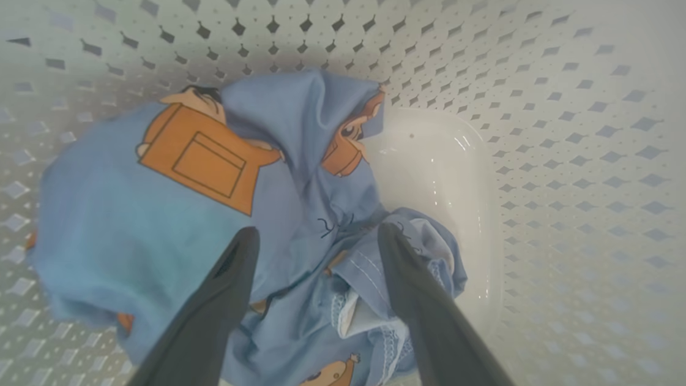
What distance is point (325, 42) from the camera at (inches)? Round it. Approximately 5 inches.
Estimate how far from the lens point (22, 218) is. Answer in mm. Approximately 113 millimetres.
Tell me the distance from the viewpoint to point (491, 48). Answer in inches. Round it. Approximately 5 inches.
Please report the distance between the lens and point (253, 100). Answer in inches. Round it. Approximately 5 inches.
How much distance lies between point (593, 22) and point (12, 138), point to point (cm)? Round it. Approximately 22 centimetres.
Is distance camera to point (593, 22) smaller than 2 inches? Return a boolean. False
